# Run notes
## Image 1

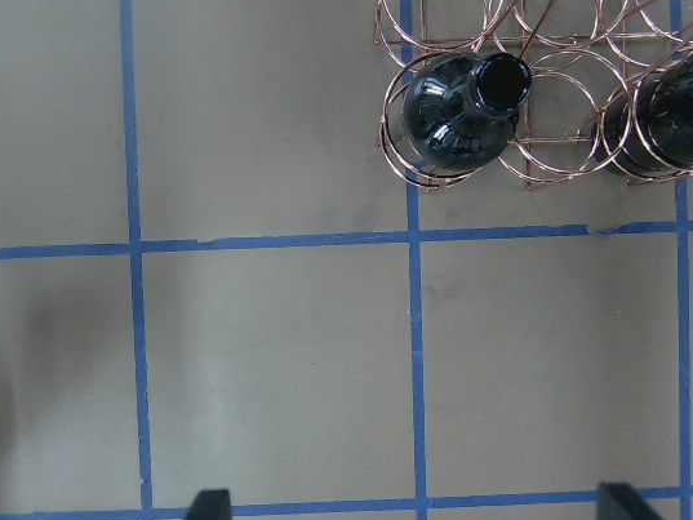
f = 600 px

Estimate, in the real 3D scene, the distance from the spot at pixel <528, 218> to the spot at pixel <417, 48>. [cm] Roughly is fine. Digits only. 18
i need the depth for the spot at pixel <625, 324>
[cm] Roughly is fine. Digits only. 52
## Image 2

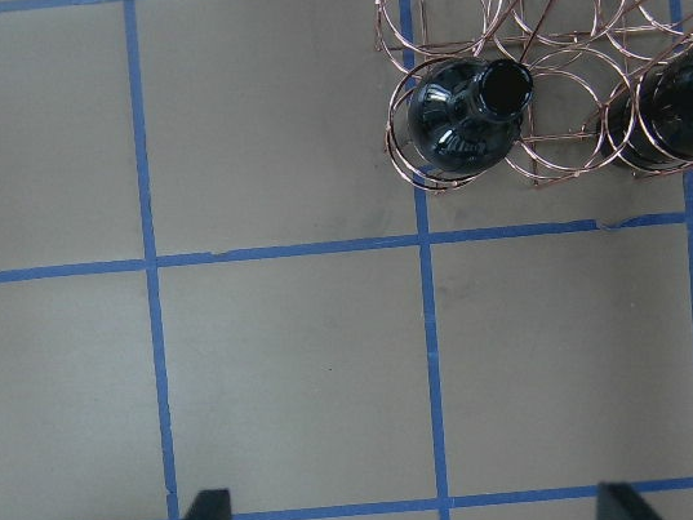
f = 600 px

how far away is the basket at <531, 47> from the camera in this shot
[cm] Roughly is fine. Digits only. 52
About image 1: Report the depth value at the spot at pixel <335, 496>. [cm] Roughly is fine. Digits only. 53
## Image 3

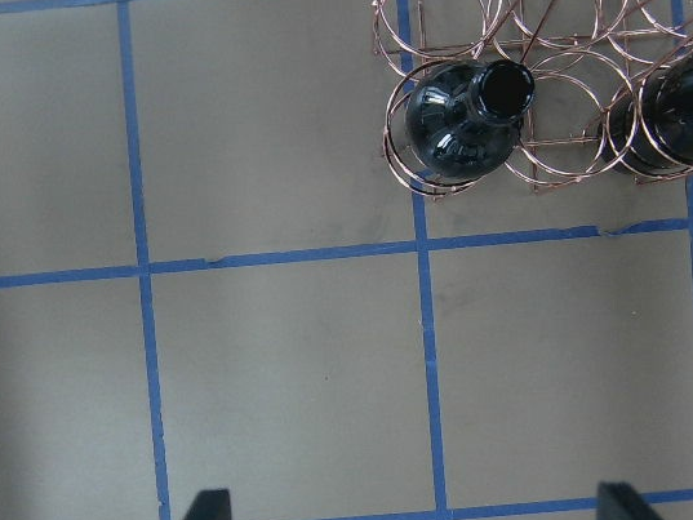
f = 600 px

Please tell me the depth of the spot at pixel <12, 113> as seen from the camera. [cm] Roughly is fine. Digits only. 53
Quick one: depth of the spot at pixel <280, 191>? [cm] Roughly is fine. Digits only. 52
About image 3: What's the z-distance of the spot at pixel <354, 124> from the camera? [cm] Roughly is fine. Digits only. 52
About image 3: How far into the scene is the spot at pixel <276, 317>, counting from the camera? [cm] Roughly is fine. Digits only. 52
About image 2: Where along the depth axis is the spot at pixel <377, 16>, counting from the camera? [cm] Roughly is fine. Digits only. 52
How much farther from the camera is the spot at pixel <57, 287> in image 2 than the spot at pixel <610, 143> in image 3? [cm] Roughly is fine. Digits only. 8
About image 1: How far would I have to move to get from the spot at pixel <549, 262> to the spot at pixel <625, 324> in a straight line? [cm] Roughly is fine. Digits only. 9
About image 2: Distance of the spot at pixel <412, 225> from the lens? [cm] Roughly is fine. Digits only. 53
